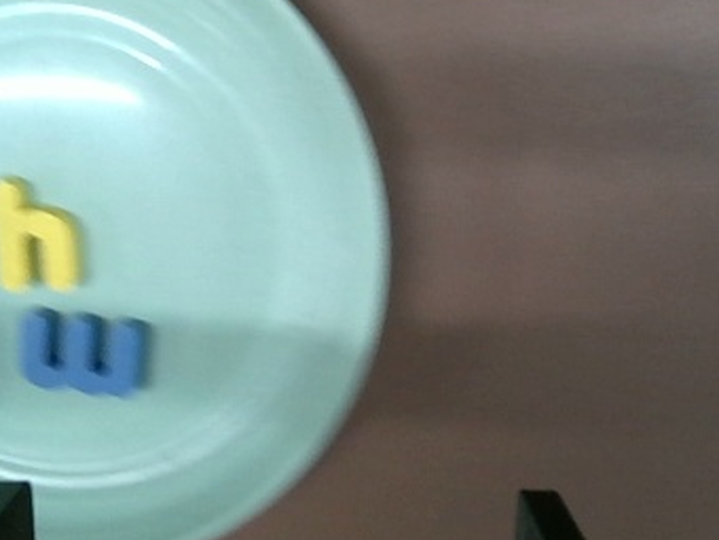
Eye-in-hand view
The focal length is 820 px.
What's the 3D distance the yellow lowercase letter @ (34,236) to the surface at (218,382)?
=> 7.1 centimeters
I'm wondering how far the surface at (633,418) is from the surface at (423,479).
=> 7.0 centimeters
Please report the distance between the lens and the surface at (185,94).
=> 23.4 centimeters
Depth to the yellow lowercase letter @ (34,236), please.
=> 24.2 centimeters
